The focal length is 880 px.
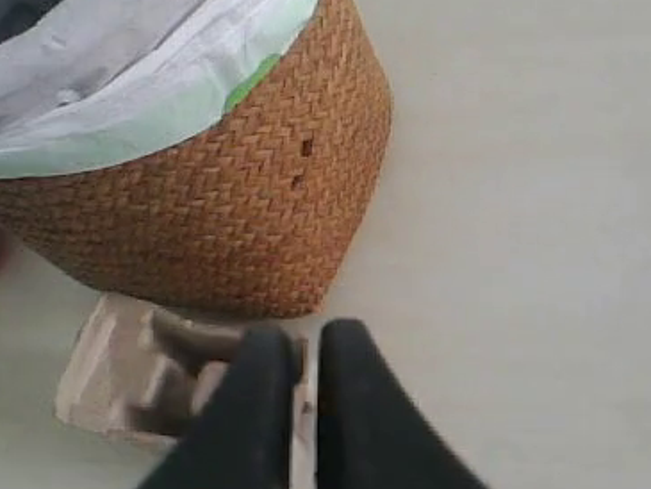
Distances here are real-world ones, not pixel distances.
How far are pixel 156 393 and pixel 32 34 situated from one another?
218mm

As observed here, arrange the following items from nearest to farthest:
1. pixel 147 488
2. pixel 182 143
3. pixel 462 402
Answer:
1. pixel 147 488
2. pixel 182 143
3. pixel 462 402

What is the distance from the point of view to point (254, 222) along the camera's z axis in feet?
1.285

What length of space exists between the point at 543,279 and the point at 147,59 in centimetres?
24.1

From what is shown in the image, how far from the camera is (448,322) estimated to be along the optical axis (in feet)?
1.467

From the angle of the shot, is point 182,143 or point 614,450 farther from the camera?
point 614,450

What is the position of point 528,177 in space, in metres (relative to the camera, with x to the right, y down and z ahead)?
(0.109, -0.036, 0.473)

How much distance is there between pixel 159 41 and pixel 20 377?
294 mm

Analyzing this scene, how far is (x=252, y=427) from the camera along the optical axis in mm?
90

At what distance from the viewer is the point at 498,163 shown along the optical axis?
48.3 centimetres

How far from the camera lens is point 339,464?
0.089m

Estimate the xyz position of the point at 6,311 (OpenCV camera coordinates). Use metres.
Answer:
(-0.194, 0.040, 0.540)

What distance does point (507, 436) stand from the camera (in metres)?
0.411

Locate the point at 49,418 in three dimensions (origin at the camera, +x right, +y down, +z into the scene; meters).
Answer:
(-0.151, 0.094, 0.493)

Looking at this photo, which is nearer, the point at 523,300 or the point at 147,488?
the point at 147,488

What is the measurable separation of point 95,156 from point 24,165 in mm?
25

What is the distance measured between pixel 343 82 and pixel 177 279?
4.80 inches

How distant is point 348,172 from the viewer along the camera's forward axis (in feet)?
1.425

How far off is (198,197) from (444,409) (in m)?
0.158

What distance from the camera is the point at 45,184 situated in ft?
1.110

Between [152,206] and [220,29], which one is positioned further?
[152,206]

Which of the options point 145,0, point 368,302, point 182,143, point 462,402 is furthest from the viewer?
point 368,302

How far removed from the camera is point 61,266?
1.462 ft
